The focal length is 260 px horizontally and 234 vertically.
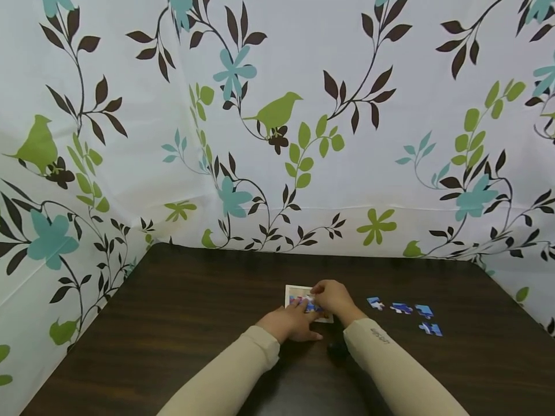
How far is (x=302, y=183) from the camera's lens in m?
0.615

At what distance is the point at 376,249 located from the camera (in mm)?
776

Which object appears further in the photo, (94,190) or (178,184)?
(178,184)

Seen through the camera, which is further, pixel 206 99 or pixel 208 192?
pixel 208 192

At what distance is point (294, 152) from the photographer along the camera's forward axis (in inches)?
22.32

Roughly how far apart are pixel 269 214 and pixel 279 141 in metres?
0.203

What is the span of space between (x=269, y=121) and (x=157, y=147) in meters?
0.252

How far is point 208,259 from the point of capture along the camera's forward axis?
0.822 metres

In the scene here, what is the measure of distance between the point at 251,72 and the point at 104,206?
401 millimetres

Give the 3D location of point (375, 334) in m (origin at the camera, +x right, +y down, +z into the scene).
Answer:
(0.160, 0.232, 0.458)

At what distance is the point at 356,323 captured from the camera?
1.590ft

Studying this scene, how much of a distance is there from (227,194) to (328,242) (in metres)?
0.323

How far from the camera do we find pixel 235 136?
0.536 m

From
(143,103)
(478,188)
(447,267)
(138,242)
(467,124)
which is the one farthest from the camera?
(447,267)

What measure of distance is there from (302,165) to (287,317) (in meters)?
0.343

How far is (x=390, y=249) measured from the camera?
779 mm

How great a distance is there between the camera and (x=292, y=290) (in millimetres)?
698

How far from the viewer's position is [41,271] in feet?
1.315

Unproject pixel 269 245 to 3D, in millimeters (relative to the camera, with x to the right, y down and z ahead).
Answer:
(-23, 119, 758)

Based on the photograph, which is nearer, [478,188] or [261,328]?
[261,328]

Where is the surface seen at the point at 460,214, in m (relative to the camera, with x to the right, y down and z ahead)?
(0.436, 0.016, 0.688)

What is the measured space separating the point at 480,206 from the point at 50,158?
2.899 feet

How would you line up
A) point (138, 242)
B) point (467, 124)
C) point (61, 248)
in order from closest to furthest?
1. point (61, 248)
2. point (467, 124)
3. point (138, 242)
